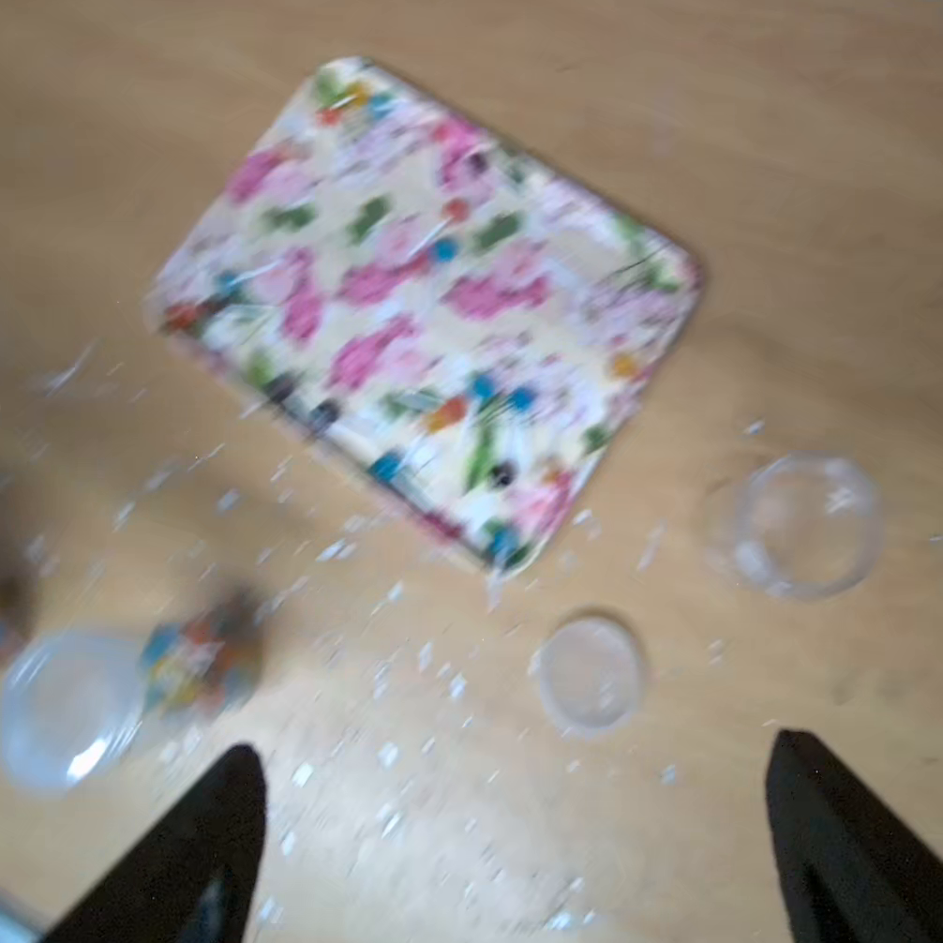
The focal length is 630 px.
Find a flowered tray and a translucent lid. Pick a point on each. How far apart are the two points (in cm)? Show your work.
Flowered tray: pixel (404, 285), depth ≈ 40.4 cm
Translucent lid: pixel (73, 691), depth ≈ 25.4 cm
Offset in the image plane ≈ 21.2 cm
Depth offset = 40.4 − 25.4 = 15.0 cm
Straight-line distance = √(offset in the image plane² + depth offset²) = √(21.2² + 15.0²) = 26.0 cm
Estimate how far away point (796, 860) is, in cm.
9.1
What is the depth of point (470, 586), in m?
0.363
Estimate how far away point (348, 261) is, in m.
0.411
